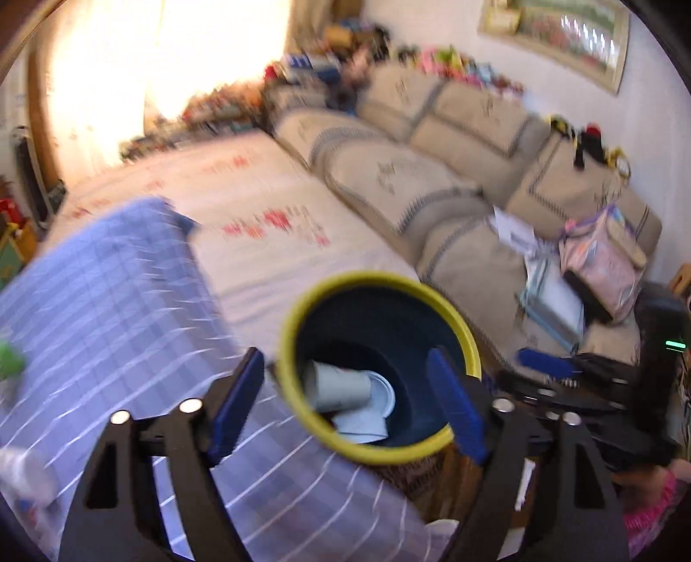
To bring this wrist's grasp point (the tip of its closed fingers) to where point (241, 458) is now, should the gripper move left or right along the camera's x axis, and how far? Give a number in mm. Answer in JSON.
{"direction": "left", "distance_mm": 69}

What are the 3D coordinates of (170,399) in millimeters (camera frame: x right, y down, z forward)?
(-131, 87, 158)

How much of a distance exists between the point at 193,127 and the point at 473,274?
7.565 ft

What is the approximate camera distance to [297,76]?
1581mm

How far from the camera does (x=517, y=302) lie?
68.7cm

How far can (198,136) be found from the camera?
173.7 cm

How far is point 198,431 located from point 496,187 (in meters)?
1.426

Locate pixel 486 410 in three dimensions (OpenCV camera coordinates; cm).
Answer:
(4.6, 4.1, 7.0)

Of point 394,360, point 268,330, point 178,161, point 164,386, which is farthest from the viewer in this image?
point 178,161

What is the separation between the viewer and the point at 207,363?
18.6 centimetres

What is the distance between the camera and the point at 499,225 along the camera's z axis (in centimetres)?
86.9

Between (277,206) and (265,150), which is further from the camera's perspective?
(265,150)

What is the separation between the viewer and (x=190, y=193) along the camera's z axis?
3.985 ft

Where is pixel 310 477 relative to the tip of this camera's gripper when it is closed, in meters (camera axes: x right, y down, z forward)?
(-0.022, 0.097, 0.017)

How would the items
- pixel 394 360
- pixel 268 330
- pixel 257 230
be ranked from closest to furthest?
pixel 394 360 → pixel 268 330 → pixel 257 230

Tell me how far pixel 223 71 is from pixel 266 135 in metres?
0.869

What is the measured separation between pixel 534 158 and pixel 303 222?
120.7 centimetres

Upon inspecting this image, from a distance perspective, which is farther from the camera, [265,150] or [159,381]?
[265,150]

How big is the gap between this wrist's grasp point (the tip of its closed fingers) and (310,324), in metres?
0.191

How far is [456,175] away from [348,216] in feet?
1.960

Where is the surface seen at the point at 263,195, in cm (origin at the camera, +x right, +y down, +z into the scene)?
(-40.9, -46.2, 127.7)

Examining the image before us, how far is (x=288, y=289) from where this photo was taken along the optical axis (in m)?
0.894

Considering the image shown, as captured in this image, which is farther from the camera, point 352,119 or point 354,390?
point 352,119

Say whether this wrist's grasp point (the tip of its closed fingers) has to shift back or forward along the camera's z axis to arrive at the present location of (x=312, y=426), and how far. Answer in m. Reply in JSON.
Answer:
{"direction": "forward", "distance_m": 0.082}

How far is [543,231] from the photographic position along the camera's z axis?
944 millimetres

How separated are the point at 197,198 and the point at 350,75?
1546 millimetres

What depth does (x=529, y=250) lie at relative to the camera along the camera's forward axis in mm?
801
